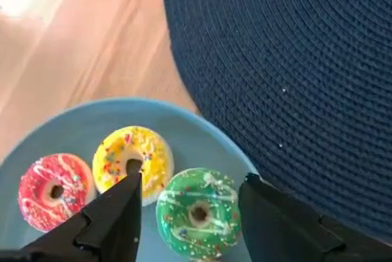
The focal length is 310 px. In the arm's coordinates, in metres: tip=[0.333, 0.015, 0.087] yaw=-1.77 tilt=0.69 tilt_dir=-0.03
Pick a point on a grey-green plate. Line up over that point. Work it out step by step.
Grey-green plate: at (3, 220)
Where the gripper would land: (203, 209)
Offset right in the picture ≈ -0.132 m
Offset up in the picture ≈ -0.003 m
Picture right, in the arm's axes = (cos(yaw), sin(yaw)) = (cos(-1.77), sin(-1.77)) = (-0.198, -0.980)
Picture up, in the arm's axes = (-sin(yaw), cos(yaw)) = (0.980, -0.198)
Move = offset right · picture right + offset up · picture up = -0.132 · (-0.198, -0.980) + (-0.003) · (0.980, -0.198) = (0.023, 0.130) m
Target = tip + move = (0.333, 0.015) + (0.023, 0.130) = (0.356, 0.145) m
Length of the move = √(0.023² + 0.130²) = 0.132 m
Lined up already (within 0.02 m)? 0.132 ≥ 0.02, so no
